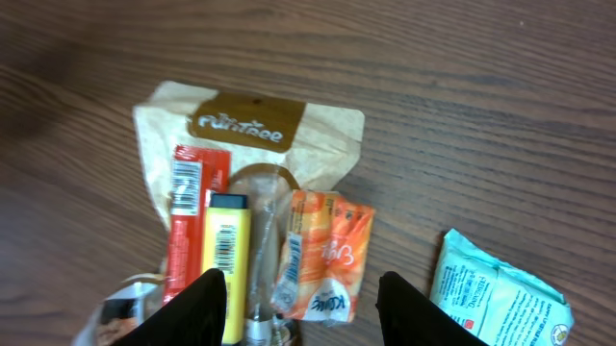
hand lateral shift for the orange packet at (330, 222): right 0.6 in
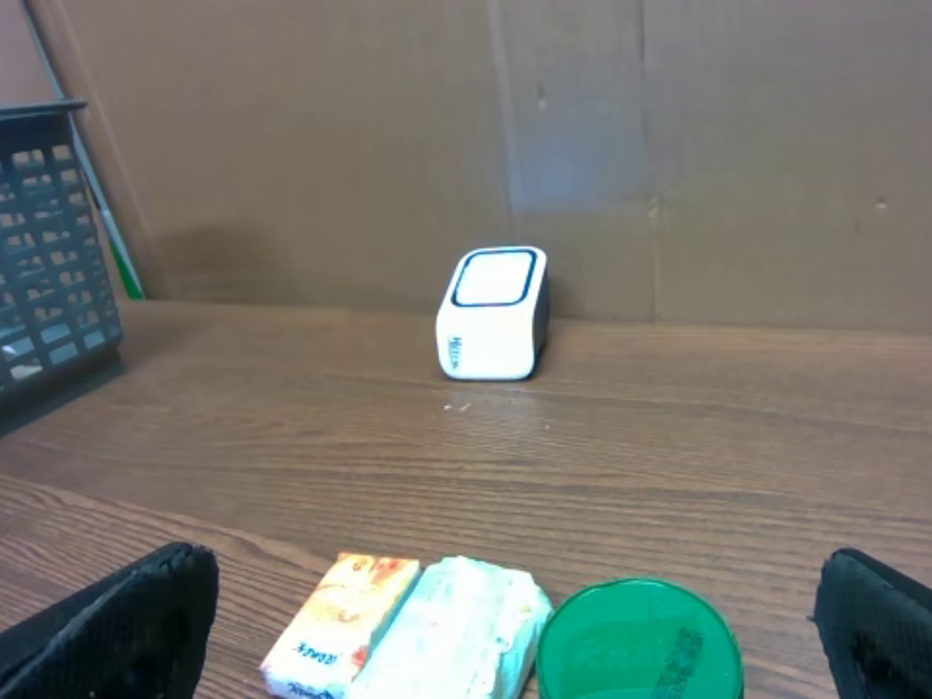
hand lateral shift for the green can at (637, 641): right 1.5 in
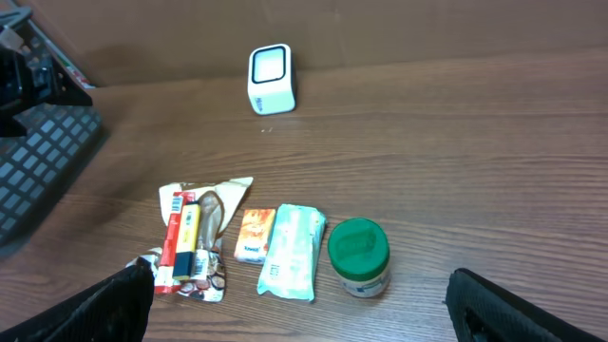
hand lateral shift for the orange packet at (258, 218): left 2.5 in
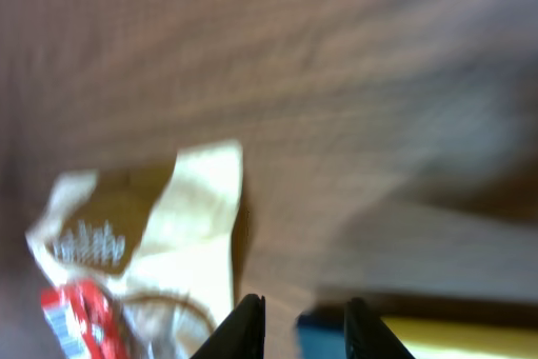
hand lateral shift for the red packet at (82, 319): left 4.6 in
